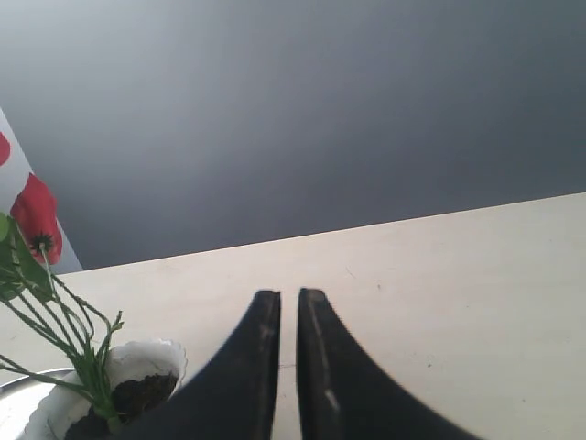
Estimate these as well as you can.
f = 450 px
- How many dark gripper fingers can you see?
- Two
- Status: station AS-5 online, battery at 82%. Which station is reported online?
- AS-5
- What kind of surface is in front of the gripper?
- A pale, light wood-looking tabletop with a plain grey backdrop behind it.
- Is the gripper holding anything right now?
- No, nothing in it
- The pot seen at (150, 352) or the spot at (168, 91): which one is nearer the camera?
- The pot seen at (150, 352).
